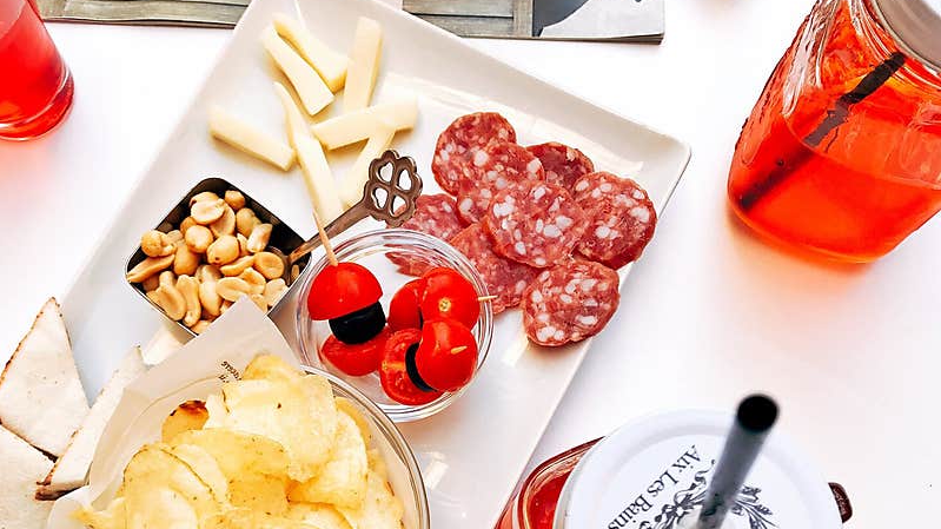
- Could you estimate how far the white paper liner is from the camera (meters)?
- ~0.605 m
